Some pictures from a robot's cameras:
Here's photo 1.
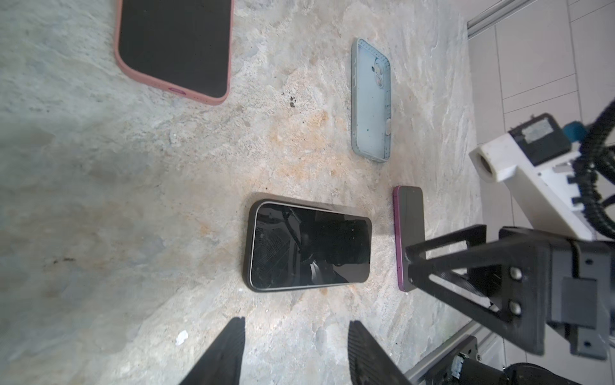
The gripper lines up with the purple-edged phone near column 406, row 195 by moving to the right.
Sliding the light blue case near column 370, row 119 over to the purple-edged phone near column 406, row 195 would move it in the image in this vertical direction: down.
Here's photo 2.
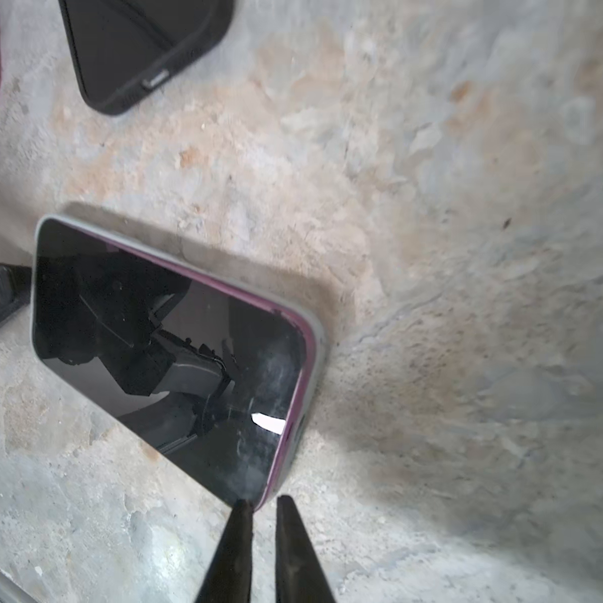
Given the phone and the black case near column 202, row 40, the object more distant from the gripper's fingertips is the black case.
